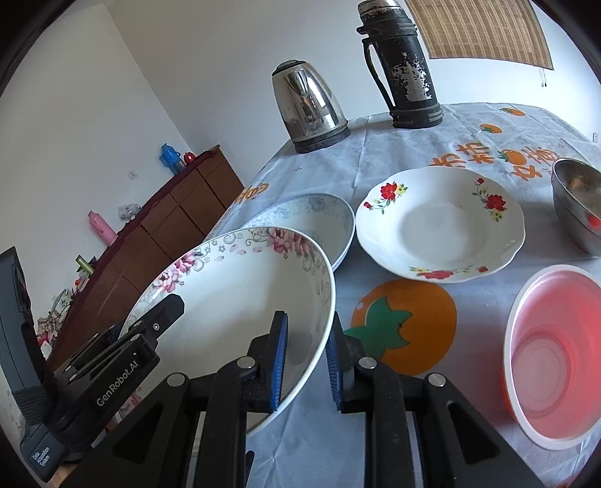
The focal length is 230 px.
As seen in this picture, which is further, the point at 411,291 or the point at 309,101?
the point at 309,101

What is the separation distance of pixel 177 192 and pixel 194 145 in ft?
2.91

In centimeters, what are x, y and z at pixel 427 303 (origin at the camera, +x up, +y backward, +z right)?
(-3.7, -16.8, 10.2)

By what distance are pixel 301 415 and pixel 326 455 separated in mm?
39

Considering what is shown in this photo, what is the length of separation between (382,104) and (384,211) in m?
1.68

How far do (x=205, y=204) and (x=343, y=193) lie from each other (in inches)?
80.47

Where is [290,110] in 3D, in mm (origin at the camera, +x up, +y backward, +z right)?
(368, -491, -32)

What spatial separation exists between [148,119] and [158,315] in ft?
9.06

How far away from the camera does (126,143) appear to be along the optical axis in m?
1.59

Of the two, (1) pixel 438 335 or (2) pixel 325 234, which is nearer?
(1) pixel 438 335

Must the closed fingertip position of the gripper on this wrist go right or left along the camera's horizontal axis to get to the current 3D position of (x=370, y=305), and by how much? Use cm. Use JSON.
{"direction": "right", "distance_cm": 5.7}

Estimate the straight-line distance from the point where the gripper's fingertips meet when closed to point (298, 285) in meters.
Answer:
0.03

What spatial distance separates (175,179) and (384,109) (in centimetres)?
193.1

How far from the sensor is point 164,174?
2.06 m

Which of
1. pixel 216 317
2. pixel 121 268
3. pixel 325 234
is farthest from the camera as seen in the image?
pixel 121 268

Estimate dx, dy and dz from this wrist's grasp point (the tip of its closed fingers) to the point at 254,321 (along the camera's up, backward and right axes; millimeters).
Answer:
(-11, -38, -38)

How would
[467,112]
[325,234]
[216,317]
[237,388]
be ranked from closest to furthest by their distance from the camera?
[237,388], [216,317], [325,234], [467,112]

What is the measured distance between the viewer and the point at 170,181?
1947 mm

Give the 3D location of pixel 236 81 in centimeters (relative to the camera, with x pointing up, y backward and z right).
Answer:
(156.8, -153.9, -58.7)

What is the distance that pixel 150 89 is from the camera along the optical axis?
1666 mm

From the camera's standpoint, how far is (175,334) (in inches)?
6.56

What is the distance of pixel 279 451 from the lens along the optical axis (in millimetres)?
129

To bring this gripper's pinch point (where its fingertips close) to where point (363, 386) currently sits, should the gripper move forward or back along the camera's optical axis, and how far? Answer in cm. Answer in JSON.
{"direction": "back", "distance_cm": 6.1}

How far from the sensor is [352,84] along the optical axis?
1.33 metres

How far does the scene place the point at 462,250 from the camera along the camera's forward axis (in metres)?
0.18

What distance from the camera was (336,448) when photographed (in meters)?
0.12
